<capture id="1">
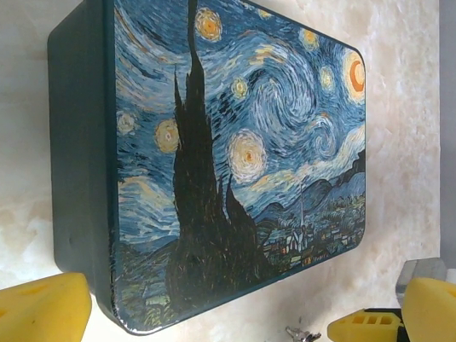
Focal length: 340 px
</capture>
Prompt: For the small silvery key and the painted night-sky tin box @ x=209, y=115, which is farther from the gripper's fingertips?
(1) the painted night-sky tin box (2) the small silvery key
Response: 2

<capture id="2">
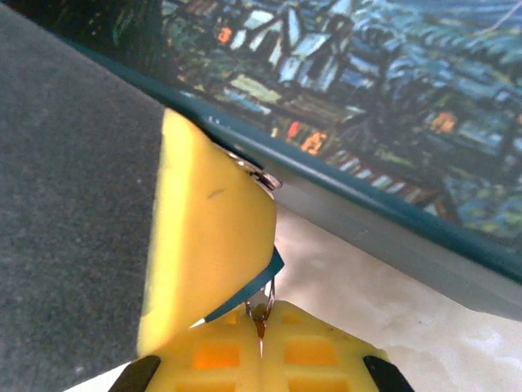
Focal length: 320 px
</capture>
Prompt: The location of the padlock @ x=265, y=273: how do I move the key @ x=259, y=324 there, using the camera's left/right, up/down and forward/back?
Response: right: 0.1 inches, then up: 0.5 inches, then back: 0.1 inches

